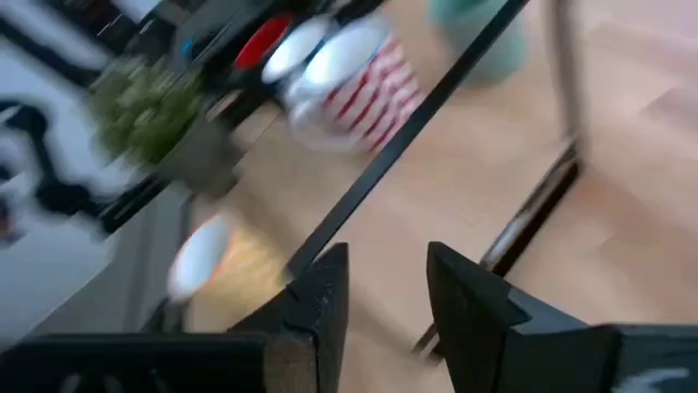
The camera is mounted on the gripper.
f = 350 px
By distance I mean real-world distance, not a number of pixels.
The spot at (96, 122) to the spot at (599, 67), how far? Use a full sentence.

As the crow flies, the spot at (96, 122) to the spot at (599, 67) is 61.0 cm.

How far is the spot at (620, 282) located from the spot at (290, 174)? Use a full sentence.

A straight line from the spot at (620, 282) to the spot at (290, 174) would be 34.2 cm long.

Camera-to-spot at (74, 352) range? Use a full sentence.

The estimated depth of the spot at (74, 352) from the camera is 3.5 cm.

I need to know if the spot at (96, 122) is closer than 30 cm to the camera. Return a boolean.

False

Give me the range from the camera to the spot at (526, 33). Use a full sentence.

The spot at (526, 33) appears at a camera distance of 42.1 cm.

